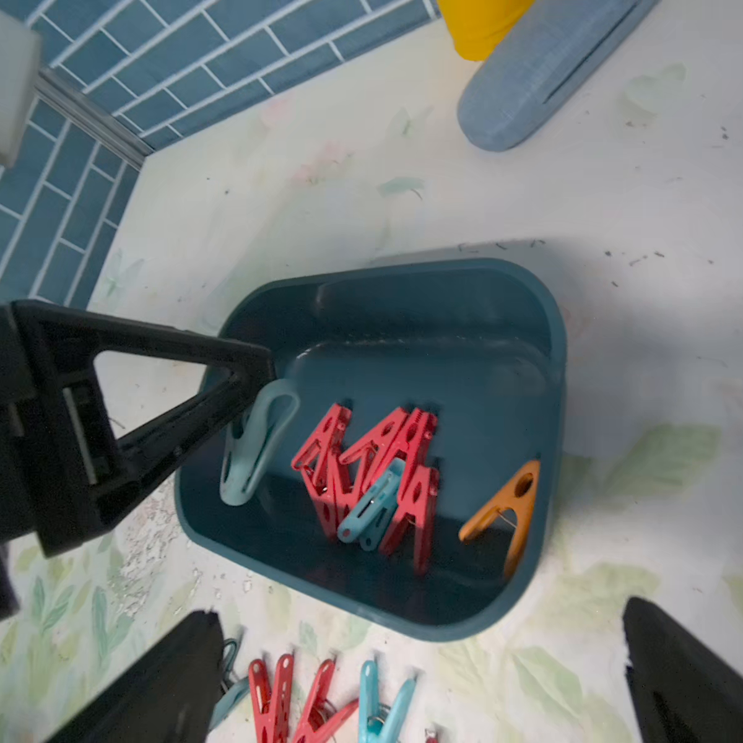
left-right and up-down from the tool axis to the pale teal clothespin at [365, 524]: 0.028 metres to the left; 0.094 metres down
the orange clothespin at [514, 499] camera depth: 0.221 metres
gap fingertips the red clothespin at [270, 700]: 0.237 metres
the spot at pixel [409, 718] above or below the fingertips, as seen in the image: below
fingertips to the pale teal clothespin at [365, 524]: 0.160 metres
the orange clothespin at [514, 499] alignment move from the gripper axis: 0.054 metres to the right; 0.061 metres down
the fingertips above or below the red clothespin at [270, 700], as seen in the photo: above
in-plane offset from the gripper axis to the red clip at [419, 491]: 0.004 metres to the right; 0.081 metres down
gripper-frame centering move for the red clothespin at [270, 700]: 0.090 metres to the left; 0.199 metres down
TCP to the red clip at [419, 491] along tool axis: 0.139 metres
